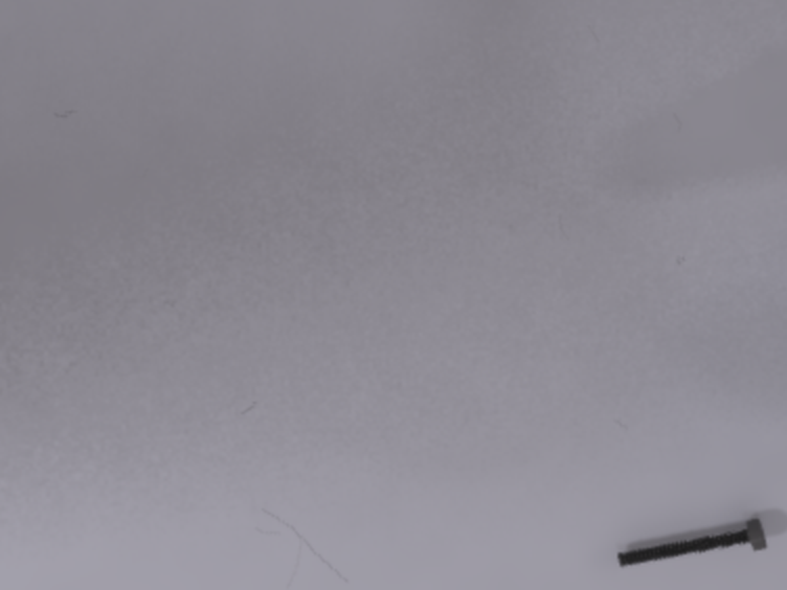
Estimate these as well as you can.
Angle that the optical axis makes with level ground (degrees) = 65
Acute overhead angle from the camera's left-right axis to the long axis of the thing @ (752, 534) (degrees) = 20
